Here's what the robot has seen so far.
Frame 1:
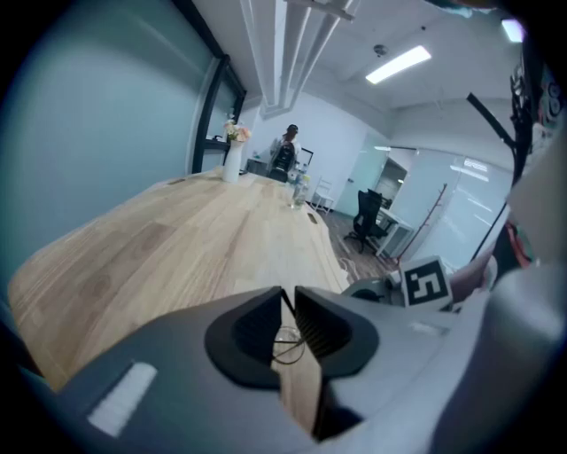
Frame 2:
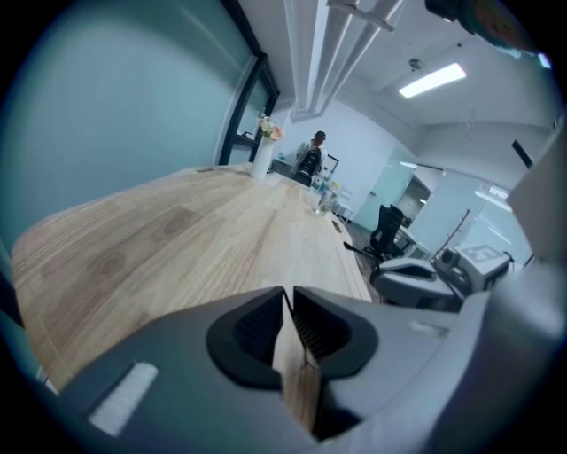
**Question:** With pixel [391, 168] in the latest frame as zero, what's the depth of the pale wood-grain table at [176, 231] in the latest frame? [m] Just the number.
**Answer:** -2.84

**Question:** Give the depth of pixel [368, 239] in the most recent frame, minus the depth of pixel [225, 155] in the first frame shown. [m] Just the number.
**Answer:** 1.25

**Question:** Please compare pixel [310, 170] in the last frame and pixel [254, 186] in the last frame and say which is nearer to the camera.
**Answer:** pixel [254, 186] in the last frame

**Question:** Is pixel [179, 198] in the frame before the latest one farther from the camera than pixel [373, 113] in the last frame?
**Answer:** no

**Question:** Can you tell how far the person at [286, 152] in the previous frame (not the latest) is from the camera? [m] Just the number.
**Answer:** 2.17

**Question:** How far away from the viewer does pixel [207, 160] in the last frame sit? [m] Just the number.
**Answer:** 1.16

